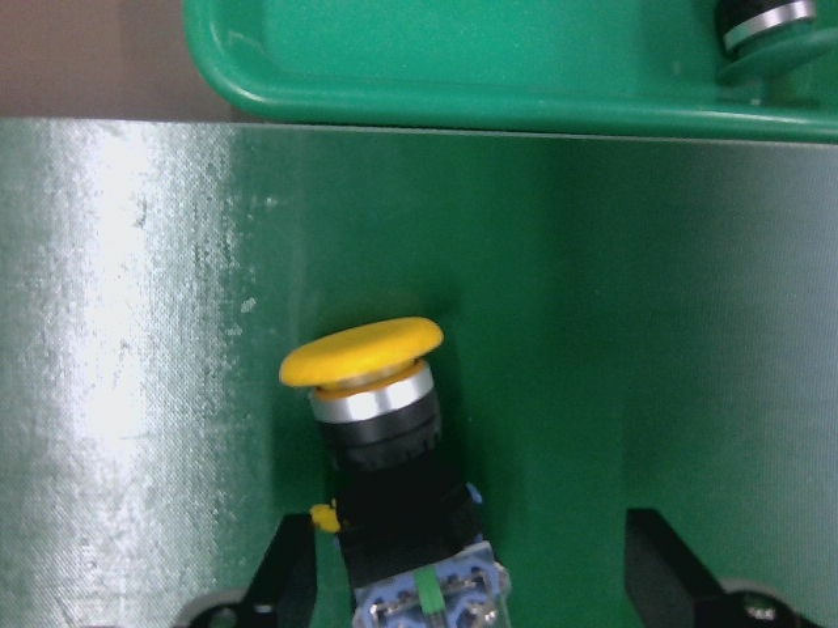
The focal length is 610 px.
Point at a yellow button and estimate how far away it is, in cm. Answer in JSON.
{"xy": [376, 347], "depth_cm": 14.0}
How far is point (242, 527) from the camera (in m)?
0.16
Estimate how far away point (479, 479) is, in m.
0.17
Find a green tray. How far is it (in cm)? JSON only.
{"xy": [621, 68], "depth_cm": 22.8}
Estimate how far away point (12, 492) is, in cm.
15.1
